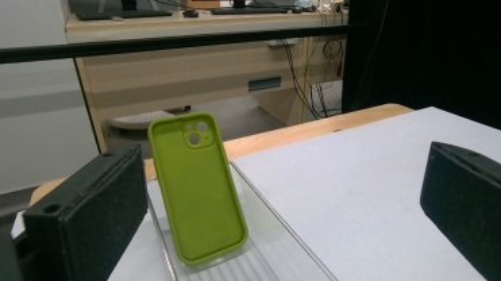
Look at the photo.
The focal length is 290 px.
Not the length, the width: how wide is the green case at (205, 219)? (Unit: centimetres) 7.6 cm
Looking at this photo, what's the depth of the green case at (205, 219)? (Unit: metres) 0.310 m from the camera.
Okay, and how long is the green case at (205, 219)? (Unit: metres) Roughly 0.154 m at its longest.
